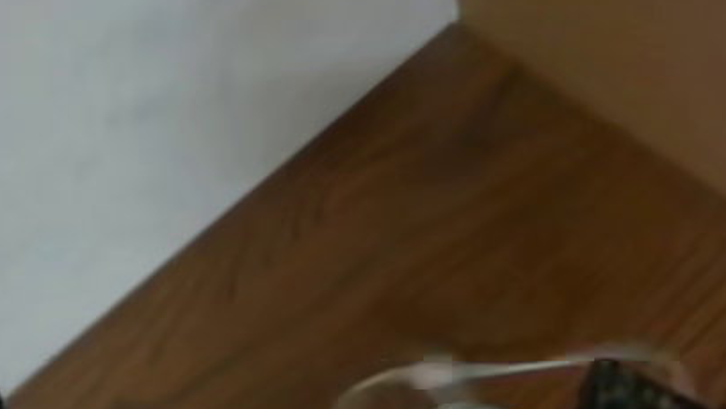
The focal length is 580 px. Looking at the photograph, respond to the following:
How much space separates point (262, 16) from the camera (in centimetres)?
35.8

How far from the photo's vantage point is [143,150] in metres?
0.360

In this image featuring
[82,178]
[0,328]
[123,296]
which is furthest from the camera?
[123,296]

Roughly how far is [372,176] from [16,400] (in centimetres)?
33.2

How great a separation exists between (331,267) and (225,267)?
8.5 centimetres

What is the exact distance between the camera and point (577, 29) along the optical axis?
38.2 centimetres

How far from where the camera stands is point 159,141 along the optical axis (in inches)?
14.38

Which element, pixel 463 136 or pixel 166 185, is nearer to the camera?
pixel 166 185

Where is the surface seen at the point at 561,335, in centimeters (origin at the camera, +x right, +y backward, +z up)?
(11.6, -36.2, -7.8)

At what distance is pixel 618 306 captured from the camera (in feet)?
1.190

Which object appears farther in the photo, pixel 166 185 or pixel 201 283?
pixel 201 283

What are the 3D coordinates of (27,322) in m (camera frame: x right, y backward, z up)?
(-0.244, -0.387, -0.086)

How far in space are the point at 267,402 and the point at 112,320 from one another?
0.150 meters

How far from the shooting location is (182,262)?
44.4 centimetres

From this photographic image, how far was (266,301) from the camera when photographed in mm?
413

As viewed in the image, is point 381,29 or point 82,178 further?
point 381,29

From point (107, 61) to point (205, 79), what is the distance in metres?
0.068

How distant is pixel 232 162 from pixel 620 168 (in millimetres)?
263

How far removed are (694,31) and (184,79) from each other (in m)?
0.275

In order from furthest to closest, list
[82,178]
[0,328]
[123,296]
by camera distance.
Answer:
[123,296] > [0,328] > [82,178]

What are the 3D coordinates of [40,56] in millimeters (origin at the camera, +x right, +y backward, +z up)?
(-166, -279, 77)

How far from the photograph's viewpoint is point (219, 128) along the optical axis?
39.5cm

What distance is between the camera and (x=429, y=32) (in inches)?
18.83
